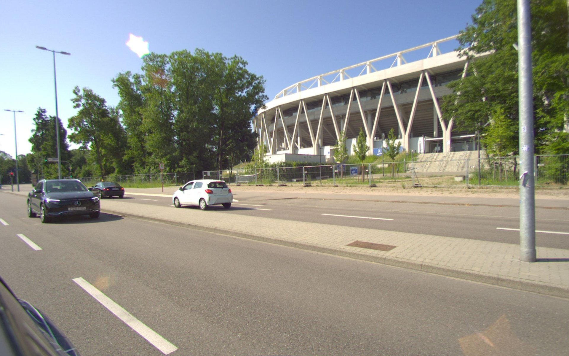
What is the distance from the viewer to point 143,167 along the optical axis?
5549 cm

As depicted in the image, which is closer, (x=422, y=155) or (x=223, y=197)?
(x=223, y=197)

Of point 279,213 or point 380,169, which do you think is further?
point 380,169

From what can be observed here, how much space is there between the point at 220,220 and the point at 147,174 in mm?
48454

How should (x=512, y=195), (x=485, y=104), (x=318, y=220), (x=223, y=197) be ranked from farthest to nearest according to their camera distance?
(x=485, y=104) > (x=512, y=195) > (x=223, y=197) > (x=318, y=220)

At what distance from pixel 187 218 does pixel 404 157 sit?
185 feet

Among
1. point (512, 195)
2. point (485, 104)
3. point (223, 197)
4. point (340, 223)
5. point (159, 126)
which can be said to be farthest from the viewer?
point (159, 126)

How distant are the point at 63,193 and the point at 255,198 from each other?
11.9 m

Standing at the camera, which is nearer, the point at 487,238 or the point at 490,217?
the point at 487,238

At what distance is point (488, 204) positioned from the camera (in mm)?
13174

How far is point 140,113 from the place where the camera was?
50.8 meters

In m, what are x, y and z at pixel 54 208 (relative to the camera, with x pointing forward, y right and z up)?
(11.65, -8.87, -1.19)

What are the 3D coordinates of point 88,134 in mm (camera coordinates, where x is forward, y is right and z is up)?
(60161, -38904, 8370)

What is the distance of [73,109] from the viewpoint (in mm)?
59230

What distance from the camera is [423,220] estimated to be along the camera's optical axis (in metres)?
10.3

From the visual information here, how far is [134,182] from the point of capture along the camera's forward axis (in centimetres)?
5477

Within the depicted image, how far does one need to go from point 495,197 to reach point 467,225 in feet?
26.2

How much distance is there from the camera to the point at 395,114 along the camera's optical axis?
7677 cm

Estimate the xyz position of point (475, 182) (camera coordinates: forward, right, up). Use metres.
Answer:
(23.04, 15.24, -0.43)

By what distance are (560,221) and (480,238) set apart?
524 centimetres

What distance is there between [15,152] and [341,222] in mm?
55872

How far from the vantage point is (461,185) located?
22399mm

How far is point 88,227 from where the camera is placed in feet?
31.8
